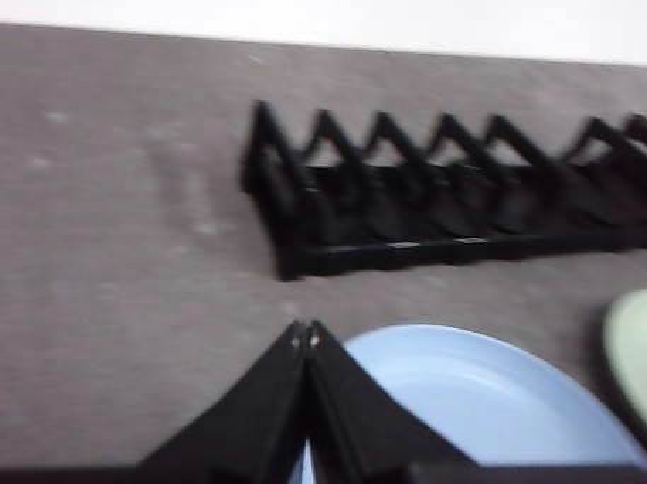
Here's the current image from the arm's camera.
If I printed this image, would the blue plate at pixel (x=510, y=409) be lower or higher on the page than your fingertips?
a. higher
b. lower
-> b
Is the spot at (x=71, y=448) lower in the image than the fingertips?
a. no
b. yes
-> b
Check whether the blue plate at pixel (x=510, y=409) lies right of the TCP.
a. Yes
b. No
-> a
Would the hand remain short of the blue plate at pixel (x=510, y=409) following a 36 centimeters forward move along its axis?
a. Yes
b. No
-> b
